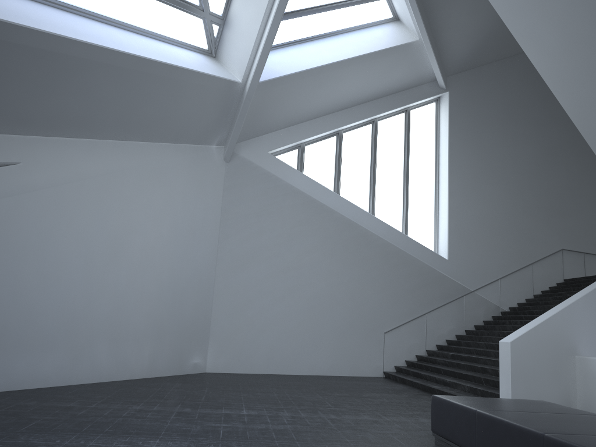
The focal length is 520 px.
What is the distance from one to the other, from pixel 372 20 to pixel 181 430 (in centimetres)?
1287

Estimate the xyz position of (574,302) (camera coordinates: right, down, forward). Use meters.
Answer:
(5.22, 1.49, 9.74)

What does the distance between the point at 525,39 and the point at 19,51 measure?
351 inches

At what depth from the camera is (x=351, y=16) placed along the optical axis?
47.5 ft

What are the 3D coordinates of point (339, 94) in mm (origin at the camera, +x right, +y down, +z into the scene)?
(1208, -3796, 15198)

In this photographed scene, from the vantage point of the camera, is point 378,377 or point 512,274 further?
point 512,274

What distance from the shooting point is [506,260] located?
17670 mm

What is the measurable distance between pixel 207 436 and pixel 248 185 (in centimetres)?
915

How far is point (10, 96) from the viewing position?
8.03 meters

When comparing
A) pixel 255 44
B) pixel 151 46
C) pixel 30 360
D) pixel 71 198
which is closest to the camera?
pixel 30 360

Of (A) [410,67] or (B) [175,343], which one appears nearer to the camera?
(B) [175,343]

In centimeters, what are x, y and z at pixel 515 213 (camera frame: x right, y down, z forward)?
(768, -36, 1819)

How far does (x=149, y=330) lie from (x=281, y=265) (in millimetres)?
4351

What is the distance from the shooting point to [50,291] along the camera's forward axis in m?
8.92

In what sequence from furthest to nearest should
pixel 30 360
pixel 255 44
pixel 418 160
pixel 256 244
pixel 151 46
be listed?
pixel 418 160
pixel 256 244
pixel 255 44
pixel 151 46
pixel 30 360

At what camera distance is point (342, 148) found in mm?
16456

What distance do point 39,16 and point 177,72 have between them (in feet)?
9.76

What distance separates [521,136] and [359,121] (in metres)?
6.75

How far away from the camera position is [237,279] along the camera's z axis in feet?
45.2

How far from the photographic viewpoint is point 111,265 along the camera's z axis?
10.2 metres

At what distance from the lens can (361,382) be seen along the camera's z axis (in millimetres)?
13181

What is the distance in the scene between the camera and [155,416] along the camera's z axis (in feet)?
22.5

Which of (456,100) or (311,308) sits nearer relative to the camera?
(311,308)
